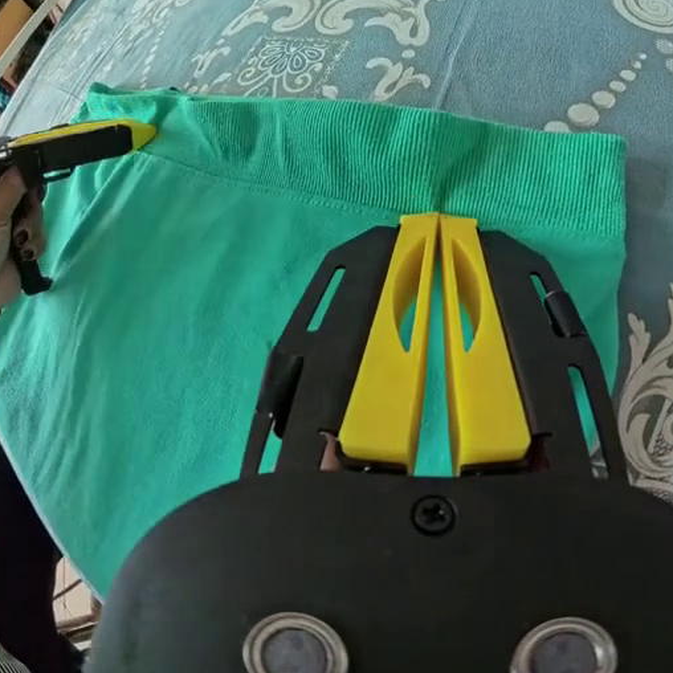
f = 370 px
1. So is the surface at [338, 139] further from the camera than 12 inches, would you say? Write 1 for yes and 0 for no.
0
2. Say which is more distant from the camera: the surface at [534, 187] or the surface at [208, 286]. Tell me briefly.
The surface at [208, 286] is further away.
3. please estimate depth for the surface at [257, 81]
Tell me briefly.
Roughly 11.7 inches from the viewpoint.
4. Is the surface at [398, 198] less than 20 inches away from where the picture was taken? Write 1 for yes and 0 for no.
1
5. How far is the surface at [474, 5] from me, looking through this camera? Tell me briefly.
The depth is 8.3 inches.
6. Give the depth of the surface at [187, 398] relative to the camera. Tell me briefly.
The surface at [187, 398] sits about 9.8 inches away.
